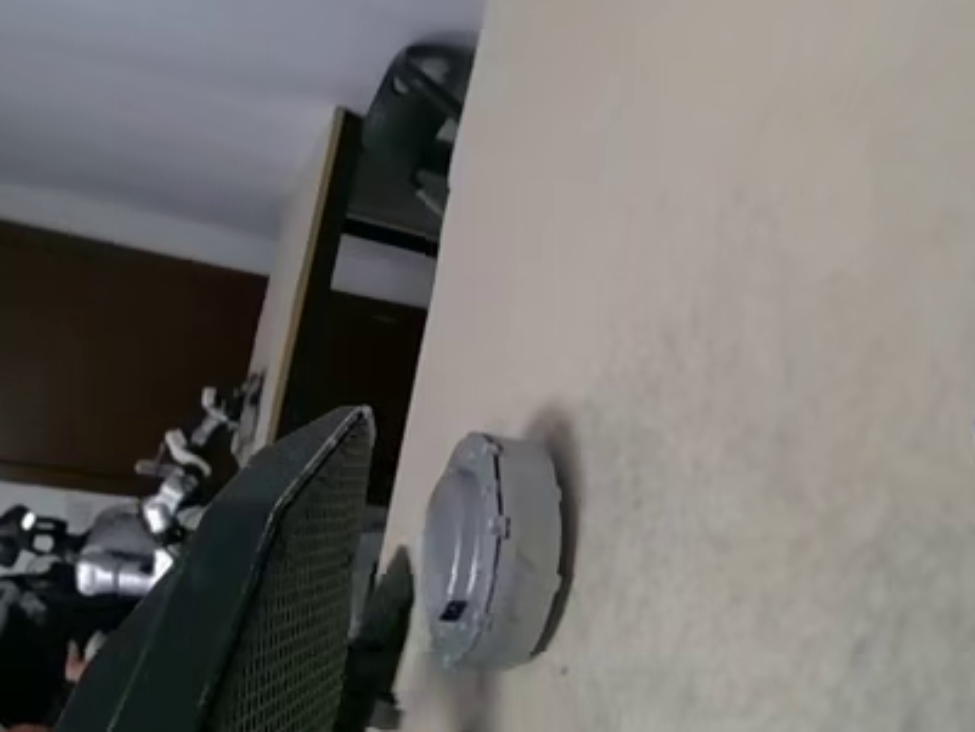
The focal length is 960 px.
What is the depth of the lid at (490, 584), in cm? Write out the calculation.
Real span ≈ 8.6 cm
Opposite edges: (485, 670), (501, 437)
Span in pixels = √((501 - 485)² + (670 - 437)²) = 234 px
Depth = focal length · real span / span in pixels = 960 · 8.6 / 234 = 35.3 cm
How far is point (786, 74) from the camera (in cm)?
26.8
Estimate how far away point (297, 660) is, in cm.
7.9
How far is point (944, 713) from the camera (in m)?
0.167
